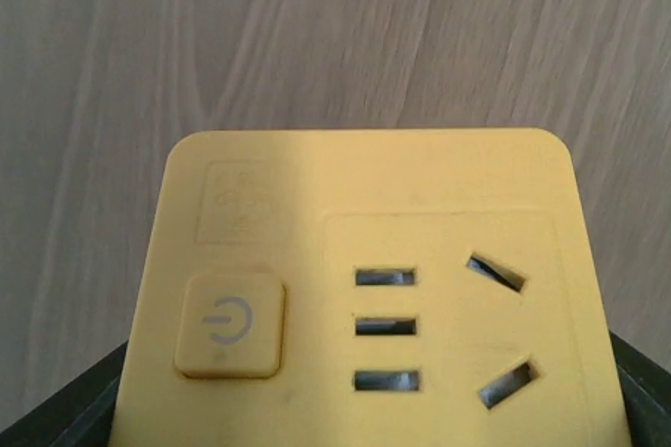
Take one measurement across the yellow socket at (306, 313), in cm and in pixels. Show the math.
Actual size ≈ 5.5 cm
Opposite edges: (135, 313), (603, 313)
Apparent size = 603 − 135 = 468 px
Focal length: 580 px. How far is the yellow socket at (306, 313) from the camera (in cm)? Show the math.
Distance = focal length × actual size ÷ apparent size = 580 × 5.5 ÷ 468 = 6.8 cm
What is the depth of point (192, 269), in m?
0.071
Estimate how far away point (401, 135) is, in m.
0.079
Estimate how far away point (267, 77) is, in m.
0.190
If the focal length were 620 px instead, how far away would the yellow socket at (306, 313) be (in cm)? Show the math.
Distance = focal length × actual size ÷ apparent size = 620 × 5.5 ÷ 468 = 7.3 cm
